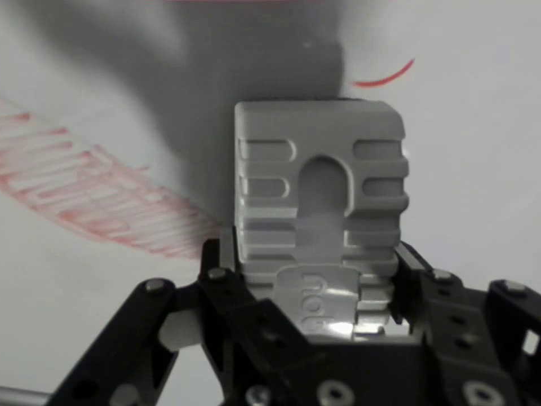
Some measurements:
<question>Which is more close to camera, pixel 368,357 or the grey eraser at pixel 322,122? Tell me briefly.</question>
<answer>Pretty sure it's pixel 368,357.</answer>
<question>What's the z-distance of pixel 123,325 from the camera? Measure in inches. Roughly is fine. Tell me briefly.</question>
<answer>Maybe 4 inches.</answer>
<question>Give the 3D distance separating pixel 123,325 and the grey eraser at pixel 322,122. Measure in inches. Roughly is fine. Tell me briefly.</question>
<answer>3 inches</answer>
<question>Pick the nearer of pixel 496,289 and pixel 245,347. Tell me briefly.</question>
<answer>Pixel 245,347, I think.</answer>
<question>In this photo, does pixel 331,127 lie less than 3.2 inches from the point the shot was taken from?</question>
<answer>no</answer>
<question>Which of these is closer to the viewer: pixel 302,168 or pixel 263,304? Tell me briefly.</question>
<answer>Pixel 263,304 is closer.</answer>
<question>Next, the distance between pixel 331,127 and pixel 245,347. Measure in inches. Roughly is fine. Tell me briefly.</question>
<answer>Roughly 3 inches.</answer>
